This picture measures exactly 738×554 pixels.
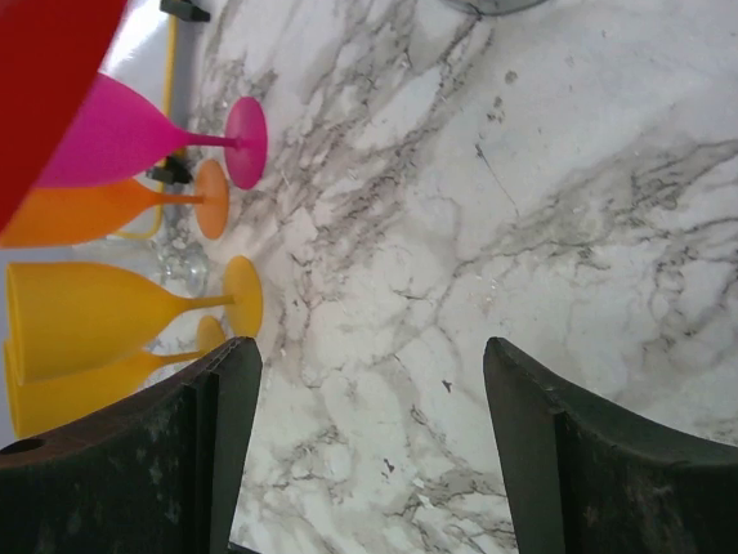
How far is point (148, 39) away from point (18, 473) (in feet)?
1.64

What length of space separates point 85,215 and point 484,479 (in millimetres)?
343

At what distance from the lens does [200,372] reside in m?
0.11

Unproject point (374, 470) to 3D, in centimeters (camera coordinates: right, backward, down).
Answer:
(0.3, -32.5, 12.6)

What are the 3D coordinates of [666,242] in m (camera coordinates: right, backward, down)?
(0.110, -0.181, -0.013)

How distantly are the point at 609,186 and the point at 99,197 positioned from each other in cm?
36.5

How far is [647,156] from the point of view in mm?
184

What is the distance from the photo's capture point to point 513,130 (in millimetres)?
227

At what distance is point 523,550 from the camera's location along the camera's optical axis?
10.6cm

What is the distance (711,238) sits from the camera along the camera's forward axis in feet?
0.56

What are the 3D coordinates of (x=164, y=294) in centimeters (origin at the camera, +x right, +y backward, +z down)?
(-15.9, -39.9, 1.4)

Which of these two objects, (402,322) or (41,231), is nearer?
(402,322)

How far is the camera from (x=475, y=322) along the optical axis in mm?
252

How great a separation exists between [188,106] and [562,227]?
423mm

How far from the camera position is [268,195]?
0.40 metres

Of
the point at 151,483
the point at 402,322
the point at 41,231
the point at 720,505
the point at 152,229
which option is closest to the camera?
the point at 720,505

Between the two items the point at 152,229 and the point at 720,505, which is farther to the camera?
the point at 152,229

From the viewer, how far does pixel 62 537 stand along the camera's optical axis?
63 mm

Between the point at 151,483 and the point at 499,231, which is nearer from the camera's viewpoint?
the point at 151,483

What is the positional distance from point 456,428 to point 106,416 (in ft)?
0.69

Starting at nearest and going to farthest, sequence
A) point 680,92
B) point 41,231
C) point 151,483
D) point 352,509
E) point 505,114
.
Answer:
point 151,483
point 680,92
point 505,114
point 352,509
point 41,231

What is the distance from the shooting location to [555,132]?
8.32 inches

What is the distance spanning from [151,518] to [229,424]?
3.9 cm
